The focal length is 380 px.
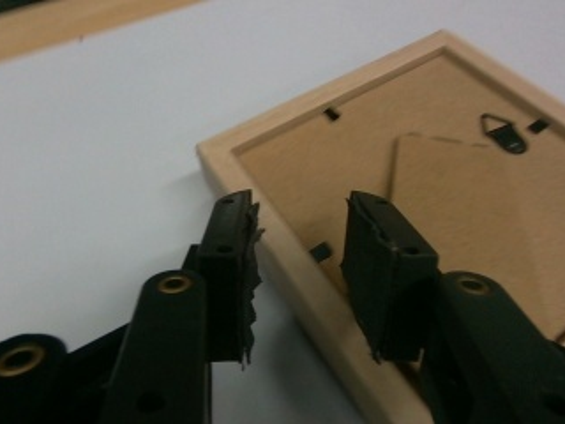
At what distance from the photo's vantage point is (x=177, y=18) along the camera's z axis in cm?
22.6

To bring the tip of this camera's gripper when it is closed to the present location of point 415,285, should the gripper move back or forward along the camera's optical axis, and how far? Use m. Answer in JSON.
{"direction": "back", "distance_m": 0.046}

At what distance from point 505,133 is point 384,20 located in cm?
12.0

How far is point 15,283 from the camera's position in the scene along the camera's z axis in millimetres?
137

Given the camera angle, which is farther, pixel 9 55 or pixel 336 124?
pixel 9 55

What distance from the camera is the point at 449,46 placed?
0.16m

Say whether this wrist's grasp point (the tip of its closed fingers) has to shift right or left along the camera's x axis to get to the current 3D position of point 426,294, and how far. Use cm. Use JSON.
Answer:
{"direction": "right", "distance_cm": 2.0}

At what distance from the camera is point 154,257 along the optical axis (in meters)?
0.14

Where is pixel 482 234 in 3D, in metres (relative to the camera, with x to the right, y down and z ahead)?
(0.056, 0.006, 0.109)

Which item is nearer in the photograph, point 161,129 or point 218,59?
point 161,129

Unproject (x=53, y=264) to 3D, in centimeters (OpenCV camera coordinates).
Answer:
(-8.7, 2.0, 14.1)

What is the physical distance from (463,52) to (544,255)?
0.09 metres

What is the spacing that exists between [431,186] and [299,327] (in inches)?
2.45

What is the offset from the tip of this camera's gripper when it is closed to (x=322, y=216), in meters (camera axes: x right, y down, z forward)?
(0.007, -0.005, 0.002)

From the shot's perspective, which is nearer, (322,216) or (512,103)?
(322,216)

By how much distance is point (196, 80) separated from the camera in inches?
7.72

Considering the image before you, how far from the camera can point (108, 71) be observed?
0.661ft

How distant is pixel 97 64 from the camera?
205mm

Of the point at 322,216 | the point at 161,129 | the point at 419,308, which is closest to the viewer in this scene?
the point at 419,308

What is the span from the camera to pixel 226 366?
0.12m

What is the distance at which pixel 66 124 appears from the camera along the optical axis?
0.18m

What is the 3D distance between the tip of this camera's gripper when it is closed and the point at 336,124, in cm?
4.8

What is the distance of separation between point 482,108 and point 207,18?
164 mm

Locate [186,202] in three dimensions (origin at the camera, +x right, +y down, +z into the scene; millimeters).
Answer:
(-40, -4, 156)

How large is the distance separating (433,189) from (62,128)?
168mm

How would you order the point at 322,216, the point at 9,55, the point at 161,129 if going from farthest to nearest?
the point at 9,55
the point at 161,129
the point at 322,216
